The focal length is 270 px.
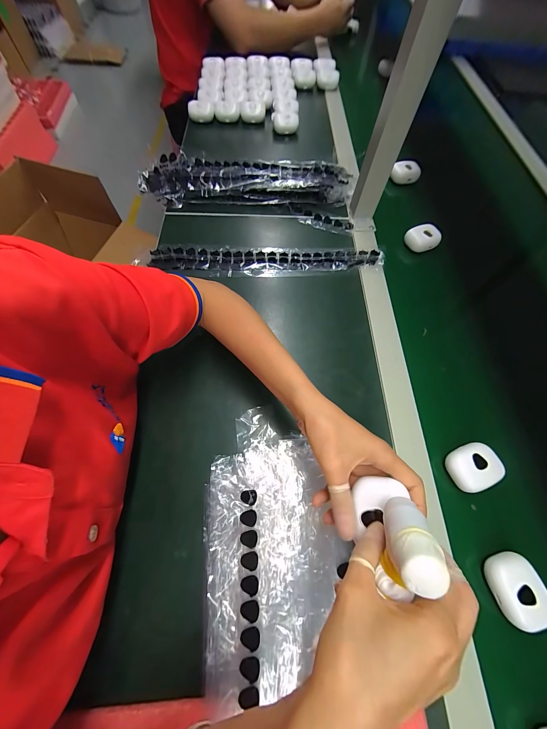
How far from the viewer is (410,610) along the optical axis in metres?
0.149

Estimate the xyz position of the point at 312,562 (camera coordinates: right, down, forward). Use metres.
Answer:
(0.040, 0.203, 0.273)

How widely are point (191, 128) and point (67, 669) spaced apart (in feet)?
2.991

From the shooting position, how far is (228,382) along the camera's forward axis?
0.367 metres

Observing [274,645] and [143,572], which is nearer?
[274,645]

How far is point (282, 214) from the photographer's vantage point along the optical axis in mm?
506

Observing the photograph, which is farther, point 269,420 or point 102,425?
point 269,420

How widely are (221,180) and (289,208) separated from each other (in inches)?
5.31

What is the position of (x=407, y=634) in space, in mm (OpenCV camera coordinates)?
(70, 141, 139)

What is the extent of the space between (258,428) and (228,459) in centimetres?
5.1

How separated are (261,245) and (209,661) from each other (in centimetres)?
53.3

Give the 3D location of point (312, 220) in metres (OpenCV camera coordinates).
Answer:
(0.073, -0.273, 0.506)

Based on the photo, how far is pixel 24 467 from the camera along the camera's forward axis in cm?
15.6

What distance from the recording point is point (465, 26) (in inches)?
14.57

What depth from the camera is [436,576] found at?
13.9cm

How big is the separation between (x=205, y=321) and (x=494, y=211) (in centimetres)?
119.1

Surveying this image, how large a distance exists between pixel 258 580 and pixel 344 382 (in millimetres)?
242

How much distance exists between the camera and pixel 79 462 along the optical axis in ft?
0.673

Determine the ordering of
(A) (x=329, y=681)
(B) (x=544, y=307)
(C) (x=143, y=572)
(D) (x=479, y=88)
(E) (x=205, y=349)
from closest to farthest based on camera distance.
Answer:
(A) (x=329, y=681)
(C) (x=143, y=572)
(E) (x=205, y=349)
(B) (x=544, y=307)
(D) (x=479, y=88)

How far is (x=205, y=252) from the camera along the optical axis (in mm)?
451

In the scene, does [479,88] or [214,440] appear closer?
[214,440]

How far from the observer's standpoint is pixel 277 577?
0.877ft

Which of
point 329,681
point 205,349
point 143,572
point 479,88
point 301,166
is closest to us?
point 329,681
